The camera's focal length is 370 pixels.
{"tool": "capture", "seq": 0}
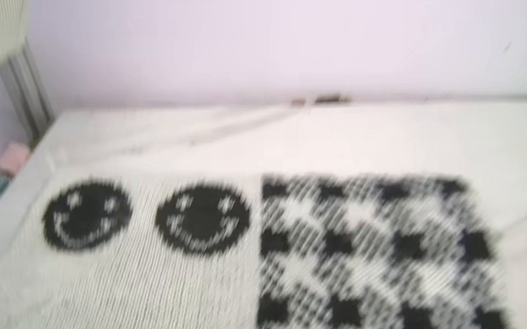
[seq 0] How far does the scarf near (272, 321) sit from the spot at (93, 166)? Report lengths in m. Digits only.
0.246

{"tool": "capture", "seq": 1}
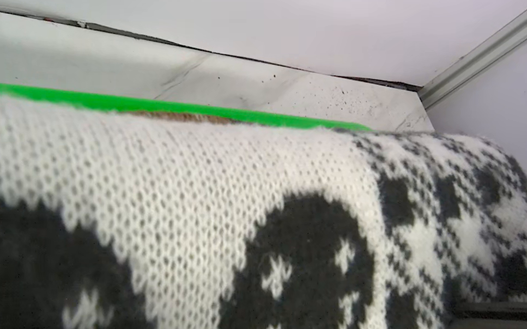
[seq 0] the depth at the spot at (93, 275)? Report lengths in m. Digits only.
0.256

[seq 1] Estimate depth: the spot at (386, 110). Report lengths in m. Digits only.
0.530

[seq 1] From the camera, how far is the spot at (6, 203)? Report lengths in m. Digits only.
0.073

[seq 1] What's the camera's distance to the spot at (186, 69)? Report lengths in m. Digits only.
0.339

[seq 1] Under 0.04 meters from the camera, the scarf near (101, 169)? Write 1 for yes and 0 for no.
0

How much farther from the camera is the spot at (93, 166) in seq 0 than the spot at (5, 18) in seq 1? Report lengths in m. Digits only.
0.114

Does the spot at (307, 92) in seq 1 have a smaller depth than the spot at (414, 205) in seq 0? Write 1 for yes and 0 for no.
0

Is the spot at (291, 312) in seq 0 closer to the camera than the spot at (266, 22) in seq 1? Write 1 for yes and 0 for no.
1

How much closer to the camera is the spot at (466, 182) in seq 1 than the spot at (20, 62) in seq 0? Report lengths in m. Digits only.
0.216

